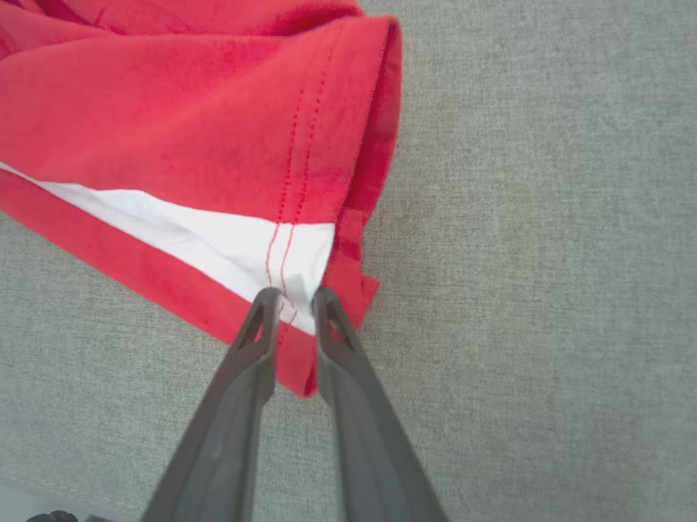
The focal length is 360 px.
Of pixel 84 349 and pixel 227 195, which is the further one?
pixel 84 349

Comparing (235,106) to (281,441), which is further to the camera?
(281,441)

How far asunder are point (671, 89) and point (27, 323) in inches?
10.37

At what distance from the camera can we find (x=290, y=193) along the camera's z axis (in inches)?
3.79

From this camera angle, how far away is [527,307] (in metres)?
0.118

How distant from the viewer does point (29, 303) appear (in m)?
0.139

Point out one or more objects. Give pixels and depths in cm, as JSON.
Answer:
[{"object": "garment", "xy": [134, 130], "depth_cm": 10.9}]

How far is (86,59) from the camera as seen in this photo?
11.2cm

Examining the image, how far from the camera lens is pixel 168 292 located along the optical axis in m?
0.127

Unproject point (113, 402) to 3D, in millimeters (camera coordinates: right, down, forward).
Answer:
(-94, 57, 131)

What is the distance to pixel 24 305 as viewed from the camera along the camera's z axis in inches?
5.47

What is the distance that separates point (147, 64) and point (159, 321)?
9.2 centimetres

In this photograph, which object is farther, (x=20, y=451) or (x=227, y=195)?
(x=20, y=451)

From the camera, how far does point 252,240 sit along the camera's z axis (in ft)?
0.325

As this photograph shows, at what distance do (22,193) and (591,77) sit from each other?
0.742 feet

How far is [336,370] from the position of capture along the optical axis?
0.232 feet

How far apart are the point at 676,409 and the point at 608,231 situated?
0.186 feet

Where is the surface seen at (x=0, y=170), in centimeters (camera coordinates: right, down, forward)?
(-15.2, -4.0, 13.4)
